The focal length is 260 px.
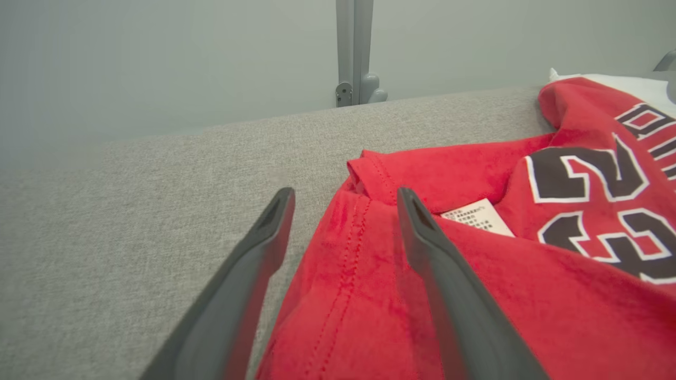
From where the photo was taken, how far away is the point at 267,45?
0.451 m

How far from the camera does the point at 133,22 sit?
14.98 inches

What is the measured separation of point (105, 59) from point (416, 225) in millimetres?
562

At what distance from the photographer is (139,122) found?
0.487 metres

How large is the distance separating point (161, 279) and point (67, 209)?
0.101 m

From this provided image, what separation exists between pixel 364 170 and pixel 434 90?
21.28 inches

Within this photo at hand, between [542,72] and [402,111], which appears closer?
[402,111]

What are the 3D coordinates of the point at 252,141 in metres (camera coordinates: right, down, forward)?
(-0.072, -0.032, 0.213)

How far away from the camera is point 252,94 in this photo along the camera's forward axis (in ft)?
1.651

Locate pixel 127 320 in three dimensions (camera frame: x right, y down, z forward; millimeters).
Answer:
(-96, 65, 111)

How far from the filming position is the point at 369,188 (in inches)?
5.30

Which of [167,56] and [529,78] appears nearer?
[167,56]

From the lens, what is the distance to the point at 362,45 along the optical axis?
1.642 feet

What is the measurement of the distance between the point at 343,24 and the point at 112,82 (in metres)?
0.416

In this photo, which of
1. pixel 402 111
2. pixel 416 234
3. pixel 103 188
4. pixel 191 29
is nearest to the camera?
pixel 416 234

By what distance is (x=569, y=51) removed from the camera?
23.60 inches

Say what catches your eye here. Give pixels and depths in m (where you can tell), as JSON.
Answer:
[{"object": "grey post", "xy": [354, 53], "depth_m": 0.505}, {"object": "red hem", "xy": [475, 174]}]

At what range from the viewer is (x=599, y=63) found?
642mm
